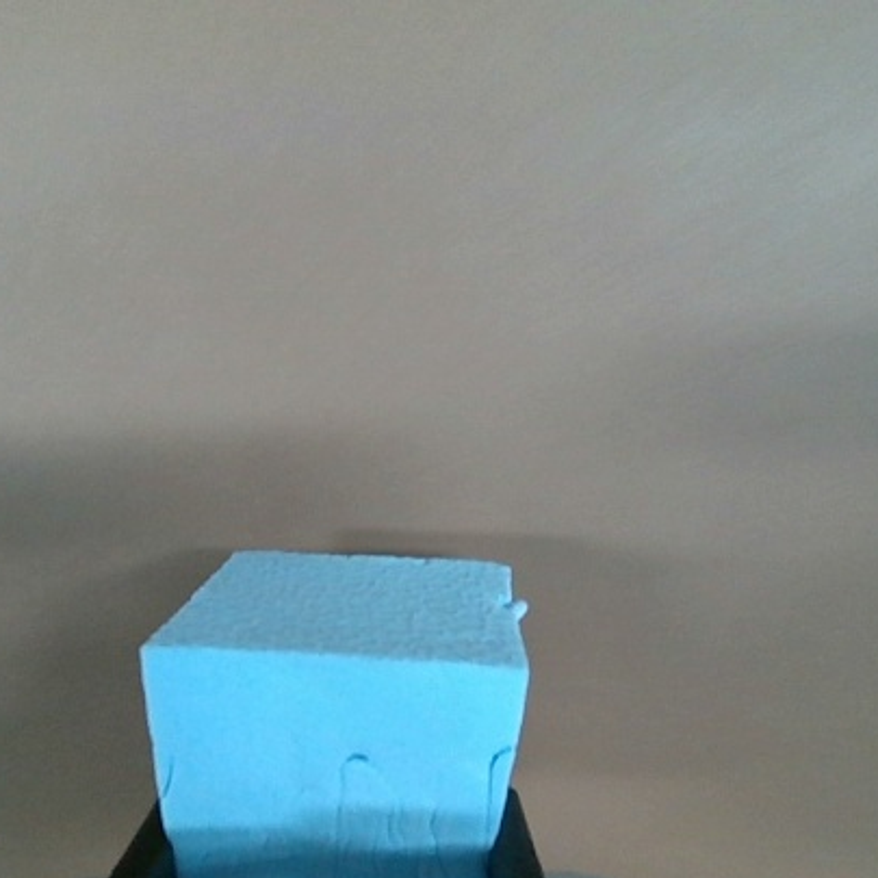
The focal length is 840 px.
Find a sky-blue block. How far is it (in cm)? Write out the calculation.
Pixel: (337, 694)
Edge pixels: (158, 770), (506, 786)
Size in the image = √((506 − 158)² + (786 − 770)²) = 348 px
Physical size ≈ 5.3 cm
Distance from the camera = focal length × physical size / size in the image = 840 × 5.3 / 348 = 12.8 cm
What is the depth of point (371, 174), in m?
0.20
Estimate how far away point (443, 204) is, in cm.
20.2
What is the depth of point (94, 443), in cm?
22.0
